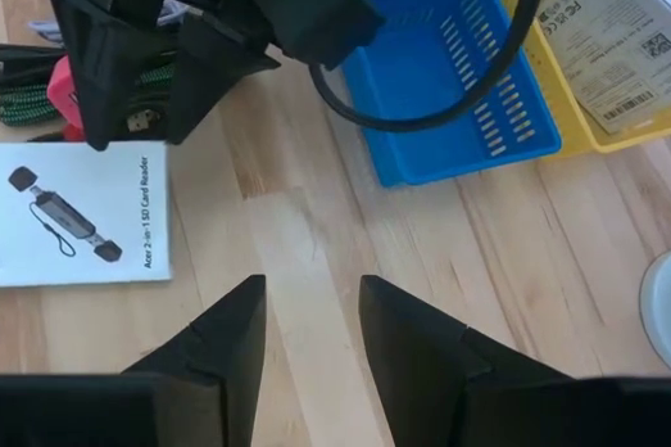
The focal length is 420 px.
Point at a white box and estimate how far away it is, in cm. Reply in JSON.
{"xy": [63, 202], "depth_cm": 24.4}
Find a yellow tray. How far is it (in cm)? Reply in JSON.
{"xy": [585, 138], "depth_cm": 27.1}
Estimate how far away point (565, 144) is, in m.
0.287
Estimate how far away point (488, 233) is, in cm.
30.6
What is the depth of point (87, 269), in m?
0.250
